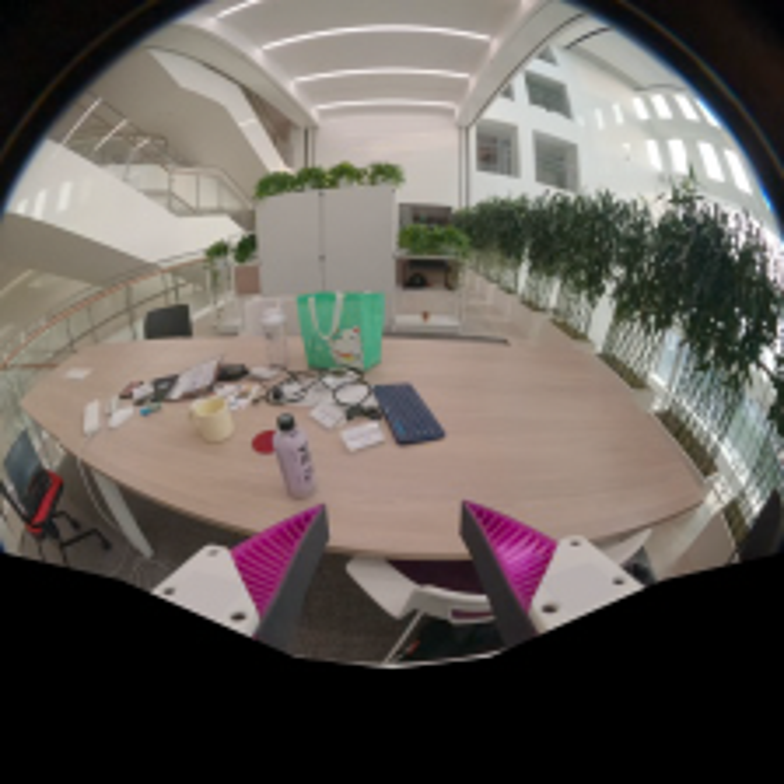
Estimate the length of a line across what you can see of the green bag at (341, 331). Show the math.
Actual span ≈ 23.6 cm
Endpoints: (341, 295), (341, 365)
Apparent span = 365 − 295 = 70 px
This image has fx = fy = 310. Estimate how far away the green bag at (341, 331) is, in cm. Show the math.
Depth = focal length × actual span ÷ apparent span = 310 × 23.6 ÷ 70 = 104.5 cm
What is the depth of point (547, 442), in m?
0.726
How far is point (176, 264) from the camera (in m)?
3.856
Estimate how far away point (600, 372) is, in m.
1.139
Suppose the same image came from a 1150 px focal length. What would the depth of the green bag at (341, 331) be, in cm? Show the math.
Depth = focal length × actual span ÷ apparent span = 1150 × 23.6 ÷ 70 = 387.7 cm
